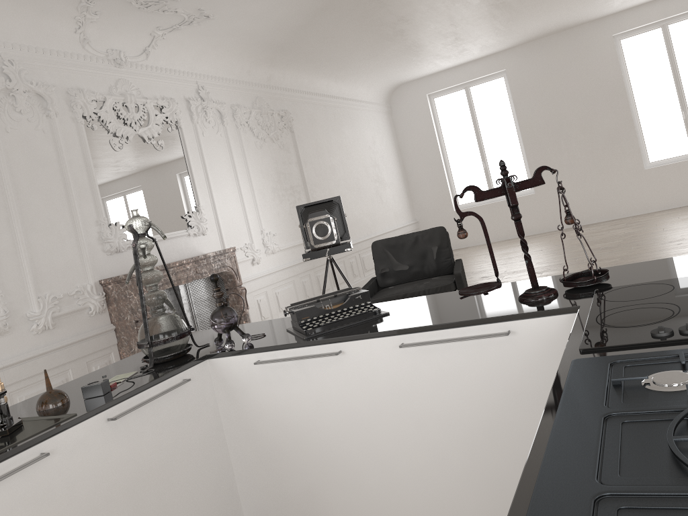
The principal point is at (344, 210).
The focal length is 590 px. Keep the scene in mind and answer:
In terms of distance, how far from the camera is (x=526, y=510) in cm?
77

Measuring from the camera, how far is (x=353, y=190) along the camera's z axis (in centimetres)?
1080

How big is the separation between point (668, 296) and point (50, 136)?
530 centimetres

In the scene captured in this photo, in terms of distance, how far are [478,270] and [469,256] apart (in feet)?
6.47

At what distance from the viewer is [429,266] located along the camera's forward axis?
6.01 metres

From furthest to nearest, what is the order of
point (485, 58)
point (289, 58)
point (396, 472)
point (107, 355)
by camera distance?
point (485, 58), point (289, 58), point (107, 355), point (396, 472)

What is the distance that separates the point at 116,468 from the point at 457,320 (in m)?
1.22

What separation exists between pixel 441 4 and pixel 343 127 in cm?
340

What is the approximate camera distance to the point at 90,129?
5.85 m

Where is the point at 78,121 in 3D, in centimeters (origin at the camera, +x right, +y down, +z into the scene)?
(-255, -86, 570)

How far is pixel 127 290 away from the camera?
5.44 meters

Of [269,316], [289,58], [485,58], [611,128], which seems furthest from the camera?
[485,58]

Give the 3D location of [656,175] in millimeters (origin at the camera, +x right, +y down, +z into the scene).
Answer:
(5889, -655, 11183)

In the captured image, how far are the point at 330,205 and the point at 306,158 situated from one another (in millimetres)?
3209

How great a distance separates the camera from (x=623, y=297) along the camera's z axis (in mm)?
1716

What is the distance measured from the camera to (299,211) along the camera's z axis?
6.53 metres

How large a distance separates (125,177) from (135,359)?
12.4 feet

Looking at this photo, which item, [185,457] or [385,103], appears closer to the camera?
[185,457]

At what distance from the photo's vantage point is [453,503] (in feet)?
6.59

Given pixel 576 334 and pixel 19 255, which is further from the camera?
pixel 19 255

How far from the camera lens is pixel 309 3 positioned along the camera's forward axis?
6.96 m

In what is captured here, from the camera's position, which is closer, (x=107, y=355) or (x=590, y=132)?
(x=107, y=355)

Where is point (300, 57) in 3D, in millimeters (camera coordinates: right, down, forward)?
(-666, -2353, 9131)
